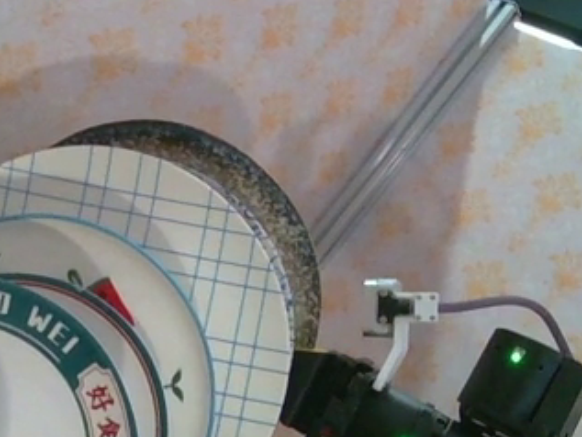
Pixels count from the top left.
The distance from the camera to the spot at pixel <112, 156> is 45.2 cm.
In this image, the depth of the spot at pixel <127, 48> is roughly 64.6 cm.
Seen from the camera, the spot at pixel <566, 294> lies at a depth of 82.0 cm.
